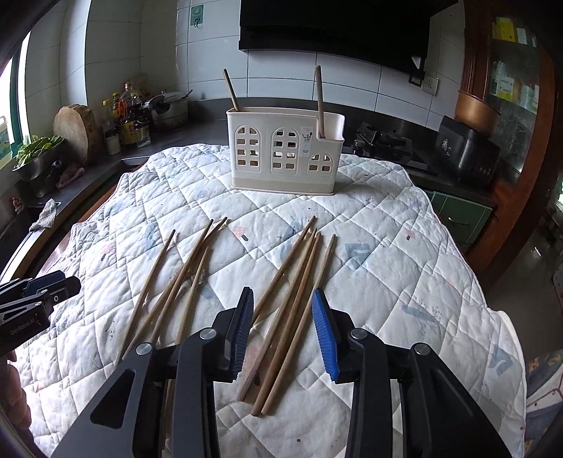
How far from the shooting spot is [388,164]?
540 millimetres

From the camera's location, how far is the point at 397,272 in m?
0.257

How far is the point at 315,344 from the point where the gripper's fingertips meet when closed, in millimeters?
90

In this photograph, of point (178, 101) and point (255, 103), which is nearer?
point (178, 101)

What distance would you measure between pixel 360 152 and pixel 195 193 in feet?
1.862

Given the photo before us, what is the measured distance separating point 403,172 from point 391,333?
0.489 metres

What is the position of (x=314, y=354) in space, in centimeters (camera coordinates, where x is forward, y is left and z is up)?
(17.9, -3.1, -10.6)

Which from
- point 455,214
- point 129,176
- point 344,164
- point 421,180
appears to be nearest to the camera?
point 129,176

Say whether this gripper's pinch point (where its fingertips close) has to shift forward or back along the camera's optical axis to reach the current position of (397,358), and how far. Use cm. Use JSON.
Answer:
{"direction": "back", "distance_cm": 6.5}

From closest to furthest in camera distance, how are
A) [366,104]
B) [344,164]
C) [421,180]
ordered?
[344,164] < [421,180] < [366,104]

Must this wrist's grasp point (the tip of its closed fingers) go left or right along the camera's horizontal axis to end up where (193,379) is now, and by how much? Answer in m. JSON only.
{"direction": "left", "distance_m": 0.027}

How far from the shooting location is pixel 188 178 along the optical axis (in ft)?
1.375

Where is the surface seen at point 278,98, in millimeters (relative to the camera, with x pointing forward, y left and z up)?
(906, 11, 700)

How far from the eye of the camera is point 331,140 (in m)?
0.318

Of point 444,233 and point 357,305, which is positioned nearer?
point 357,305

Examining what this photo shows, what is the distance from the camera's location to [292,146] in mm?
328

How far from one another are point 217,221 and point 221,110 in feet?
3.041

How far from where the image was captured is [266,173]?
36.4 cm

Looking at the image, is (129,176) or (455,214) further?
(455,214)

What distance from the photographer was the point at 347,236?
30.6cm

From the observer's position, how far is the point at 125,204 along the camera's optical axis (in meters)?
0.348

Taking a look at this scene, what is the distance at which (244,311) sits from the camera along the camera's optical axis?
0.311 ft

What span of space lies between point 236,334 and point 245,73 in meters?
1.158

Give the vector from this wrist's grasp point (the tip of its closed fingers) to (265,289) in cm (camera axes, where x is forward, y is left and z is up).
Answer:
(10.2, 1.8, -1.7)

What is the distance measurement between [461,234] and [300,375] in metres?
0.961

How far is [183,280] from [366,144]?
82.6cm

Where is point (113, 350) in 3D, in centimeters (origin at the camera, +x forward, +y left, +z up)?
(15.3, 17.5, -11.5)
